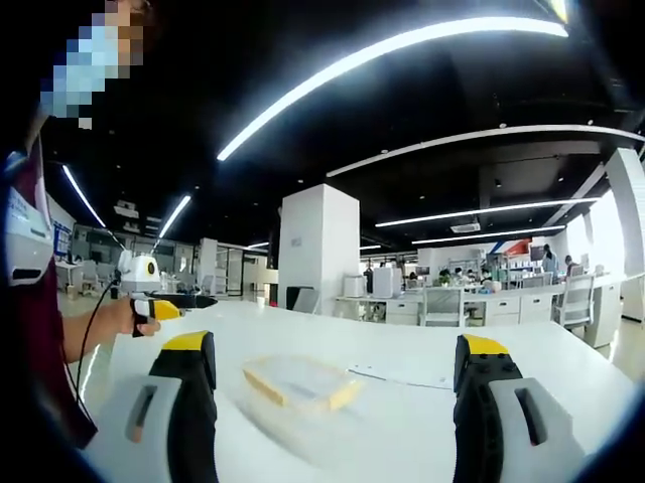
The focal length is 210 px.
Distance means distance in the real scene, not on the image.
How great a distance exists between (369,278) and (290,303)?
48.69 inches

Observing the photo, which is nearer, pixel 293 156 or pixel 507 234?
pixel 293 156

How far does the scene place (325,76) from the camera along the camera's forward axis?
136.9 centimetres

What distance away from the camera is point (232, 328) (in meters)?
0.84

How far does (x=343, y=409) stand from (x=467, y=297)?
2368 millimetres

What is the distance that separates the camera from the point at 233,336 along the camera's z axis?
720mm

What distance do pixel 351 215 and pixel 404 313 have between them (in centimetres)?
218.8

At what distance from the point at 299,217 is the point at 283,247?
23.53 inches

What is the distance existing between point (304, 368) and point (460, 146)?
10.946 ft

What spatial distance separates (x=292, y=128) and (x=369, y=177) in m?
1.70

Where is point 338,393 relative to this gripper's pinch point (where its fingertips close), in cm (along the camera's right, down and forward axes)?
(-0.7, 15.1, 11.6)

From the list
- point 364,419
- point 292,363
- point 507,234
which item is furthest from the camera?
point 507,234

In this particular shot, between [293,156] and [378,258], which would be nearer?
[293,156]

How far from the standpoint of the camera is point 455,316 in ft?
6.17

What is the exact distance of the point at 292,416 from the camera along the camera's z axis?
270 mm

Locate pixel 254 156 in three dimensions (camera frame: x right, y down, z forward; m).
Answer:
(-1.247, -1.389, 2.913)

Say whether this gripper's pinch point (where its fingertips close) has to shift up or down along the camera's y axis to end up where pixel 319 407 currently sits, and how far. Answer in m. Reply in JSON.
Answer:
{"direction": "down", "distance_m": 0.155}

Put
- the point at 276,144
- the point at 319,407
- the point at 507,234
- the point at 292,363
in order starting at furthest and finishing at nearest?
the point at 507,234
the point at 276,144
the point at 292,363
the point at 319,407

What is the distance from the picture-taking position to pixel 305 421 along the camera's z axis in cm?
25.9

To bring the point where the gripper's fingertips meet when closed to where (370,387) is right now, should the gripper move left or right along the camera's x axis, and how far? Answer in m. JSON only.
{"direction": "right", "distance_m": 0.066}

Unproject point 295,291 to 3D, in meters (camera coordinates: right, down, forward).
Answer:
(-0.586, 0.677, 3.089)

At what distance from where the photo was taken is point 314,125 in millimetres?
2388

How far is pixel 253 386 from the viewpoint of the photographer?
0.908 feet

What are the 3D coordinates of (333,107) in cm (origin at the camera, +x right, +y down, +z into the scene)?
(-2.4, -162.0, 209.2)

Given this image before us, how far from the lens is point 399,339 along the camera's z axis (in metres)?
0.76

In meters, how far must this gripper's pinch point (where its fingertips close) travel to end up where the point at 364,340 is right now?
0.73
